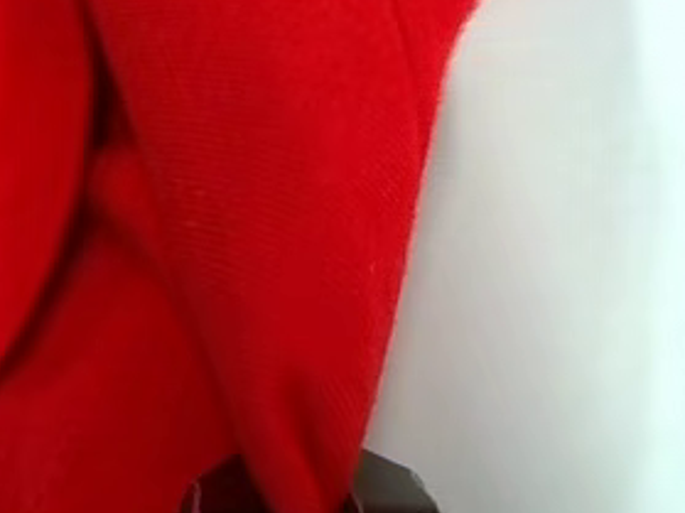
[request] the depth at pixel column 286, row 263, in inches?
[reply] Close to 3 in.
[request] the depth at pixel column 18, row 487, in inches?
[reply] Close to 4 in.
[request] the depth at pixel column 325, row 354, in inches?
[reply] Close to 3 in.
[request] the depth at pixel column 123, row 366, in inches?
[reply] Close to 4 in.
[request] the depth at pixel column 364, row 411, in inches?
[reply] Close to 3 in.
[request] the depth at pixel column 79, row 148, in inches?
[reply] Close to 4 in.
